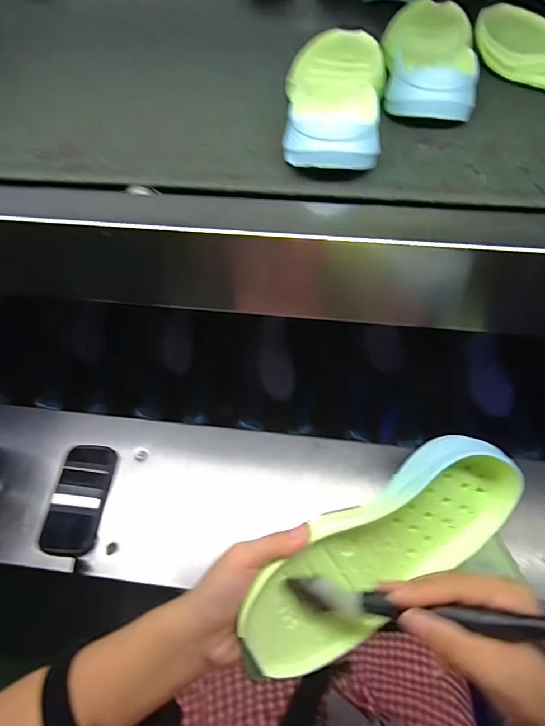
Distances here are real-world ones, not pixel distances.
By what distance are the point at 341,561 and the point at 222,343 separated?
55.7cm

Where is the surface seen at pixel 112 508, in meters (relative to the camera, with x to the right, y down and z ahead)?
(-0.245, 0.224, 0.618)

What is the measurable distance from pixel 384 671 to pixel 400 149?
612 millimetres

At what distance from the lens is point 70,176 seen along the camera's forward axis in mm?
363

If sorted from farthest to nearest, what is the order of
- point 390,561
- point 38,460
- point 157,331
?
point 157,331, point 38,460, point 390,561

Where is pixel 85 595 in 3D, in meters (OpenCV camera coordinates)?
(-0.688, 0.857, 1.483)

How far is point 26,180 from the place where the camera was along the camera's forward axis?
35.8 centimetres

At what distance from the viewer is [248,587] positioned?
0.275 meters

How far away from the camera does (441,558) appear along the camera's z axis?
31.8 cm

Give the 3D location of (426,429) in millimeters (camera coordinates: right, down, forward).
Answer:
(271, 117, 711)

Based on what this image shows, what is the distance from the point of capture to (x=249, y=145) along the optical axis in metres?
0.379

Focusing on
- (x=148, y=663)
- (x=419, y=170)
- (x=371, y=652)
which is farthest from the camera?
(x=371, y=652)

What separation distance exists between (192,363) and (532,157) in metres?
0.622

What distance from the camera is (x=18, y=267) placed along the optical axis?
29.82 inches

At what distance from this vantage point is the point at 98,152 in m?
0.377

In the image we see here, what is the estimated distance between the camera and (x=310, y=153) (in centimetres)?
32.9

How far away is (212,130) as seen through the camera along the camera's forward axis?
0.405 meters

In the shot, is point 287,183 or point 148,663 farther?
point 287,183

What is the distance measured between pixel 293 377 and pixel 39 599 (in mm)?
1337

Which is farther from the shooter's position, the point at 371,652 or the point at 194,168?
the point at 371,652

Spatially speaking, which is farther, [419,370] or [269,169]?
[419,370]

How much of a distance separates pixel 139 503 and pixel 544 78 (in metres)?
0.729

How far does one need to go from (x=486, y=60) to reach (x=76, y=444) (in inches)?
29.46
